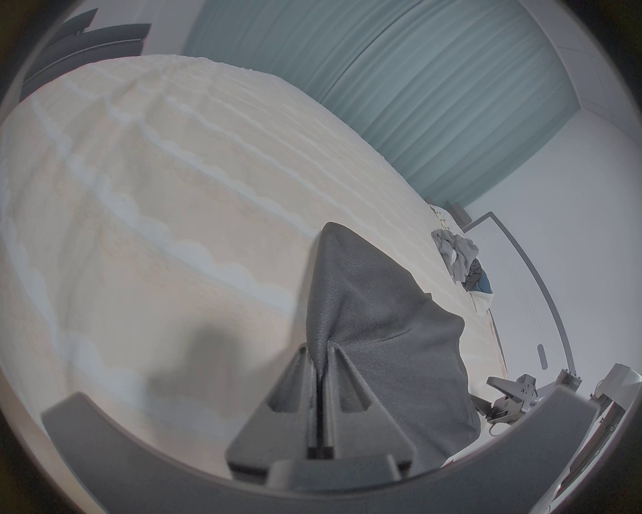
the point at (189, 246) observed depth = 8.8 cm
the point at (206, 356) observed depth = 6.7 cm
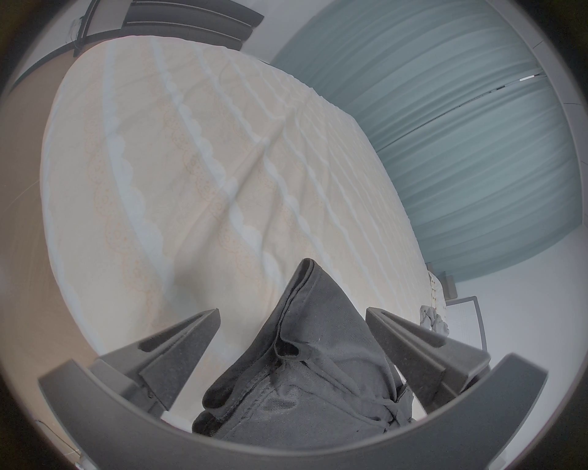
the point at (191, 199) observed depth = 11.0 cm
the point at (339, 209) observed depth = 27.0 cm
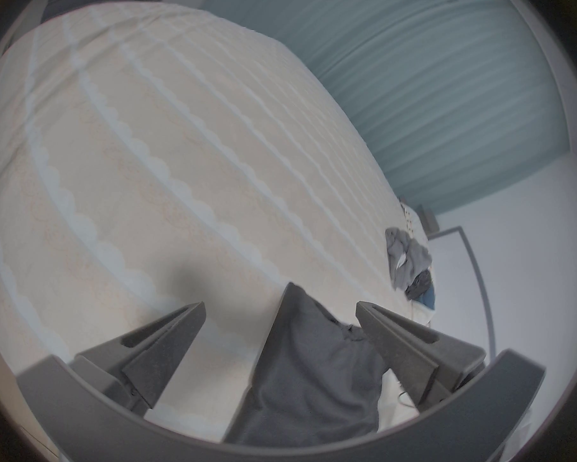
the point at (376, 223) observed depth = 47.4 cm
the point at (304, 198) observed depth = 24.6 cm
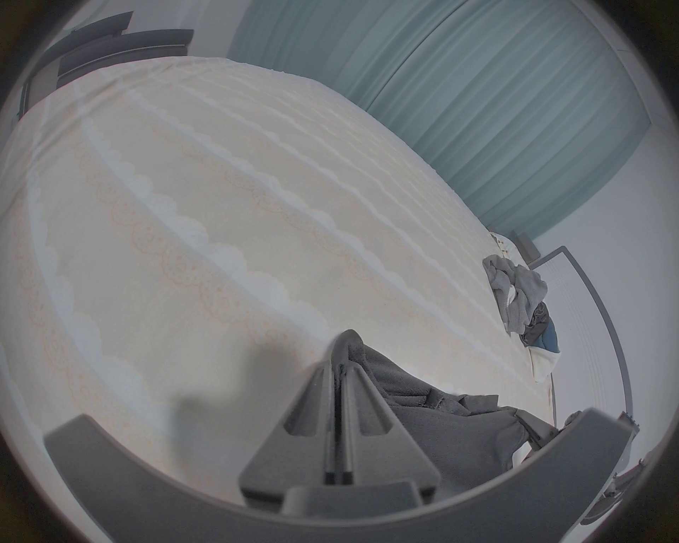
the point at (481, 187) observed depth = 107.9 cm
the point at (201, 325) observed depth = 7.0 cm
